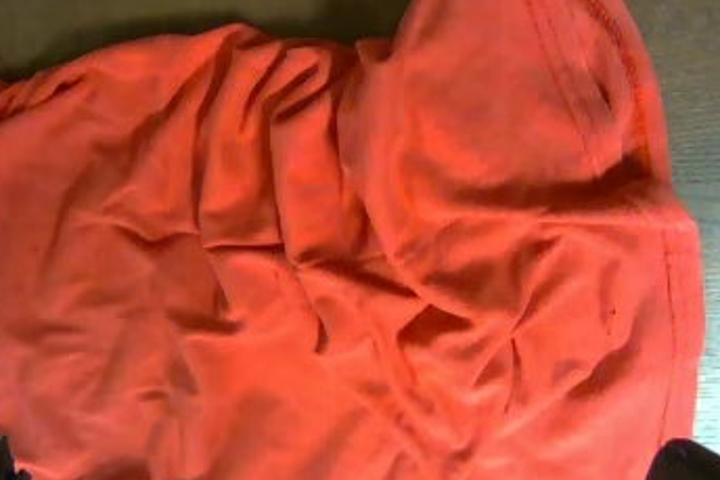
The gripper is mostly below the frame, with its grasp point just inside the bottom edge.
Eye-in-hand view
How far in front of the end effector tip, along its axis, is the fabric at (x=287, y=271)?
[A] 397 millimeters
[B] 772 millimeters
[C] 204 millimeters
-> [C]
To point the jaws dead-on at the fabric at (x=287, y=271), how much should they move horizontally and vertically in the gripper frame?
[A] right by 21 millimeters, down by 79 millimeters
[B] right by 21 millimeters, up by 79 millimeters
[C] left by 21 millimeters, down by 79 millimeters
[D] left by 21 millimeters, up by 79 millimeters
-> [C]
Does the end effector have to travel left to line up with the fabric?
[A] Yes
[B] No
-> [A]
